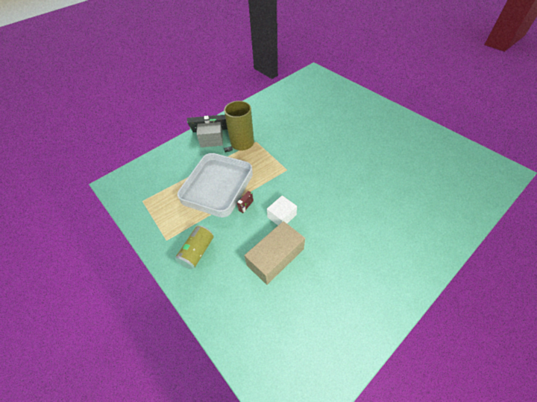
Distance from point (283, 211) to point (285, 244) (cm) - 13.2cm
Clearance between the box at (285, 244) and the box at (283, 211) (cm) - 1.7cm
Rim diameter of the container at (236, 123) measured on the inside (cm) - 9.2cm
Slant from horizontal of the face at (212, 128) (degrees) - 0 degrees
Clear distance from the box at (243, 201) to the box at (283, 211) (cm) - 8.0cm
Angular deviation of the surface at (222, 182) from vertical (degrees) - 90 degrees
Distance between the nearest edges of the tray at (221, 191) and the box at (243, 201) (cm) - 2.0cm
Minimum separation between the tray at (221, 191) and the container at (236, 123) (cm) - 7.9cm
